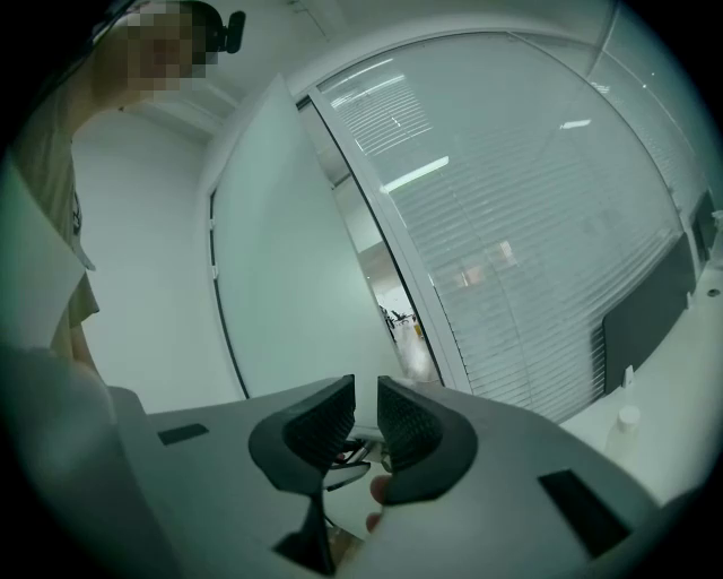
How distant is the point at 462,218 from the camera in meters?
0.329

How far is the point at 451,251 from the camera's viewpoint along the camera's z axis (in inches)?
13.37

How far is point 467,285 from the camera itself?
32.9 centimetres

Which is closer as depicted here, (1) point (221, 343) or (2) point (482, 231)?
(2) point (482, 231)

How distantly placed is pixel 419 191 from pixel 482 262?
0.220m

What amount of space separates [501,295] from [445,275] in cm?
12.9

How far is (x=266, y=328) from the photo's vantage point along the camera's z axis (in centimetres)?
54.2

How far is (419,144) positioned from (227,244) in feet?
2.849

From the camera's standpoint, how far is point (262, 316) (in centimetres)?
54.8

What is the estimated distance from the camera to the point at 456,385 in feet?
1.060

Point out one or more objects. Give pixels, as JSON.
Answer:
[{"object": "slatted glass wall", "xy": [531, 227]}]

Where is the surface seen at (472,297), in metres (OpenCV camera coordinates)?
(0.230, 0.014, 0.324)

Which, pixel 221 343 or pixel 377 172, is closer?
pixel 377 172

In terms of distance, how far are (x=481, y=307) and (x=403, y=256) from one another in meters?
0.203

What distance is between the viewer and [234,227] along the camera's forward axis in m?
0.644

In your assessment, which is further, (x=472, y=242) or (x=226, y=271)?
(x=226, y=271)

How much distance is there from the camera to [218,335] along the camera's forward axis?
0.646 metres

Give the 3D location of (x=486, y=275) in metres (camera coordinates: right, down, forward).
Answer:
(0.258, -0.034, 0.314)
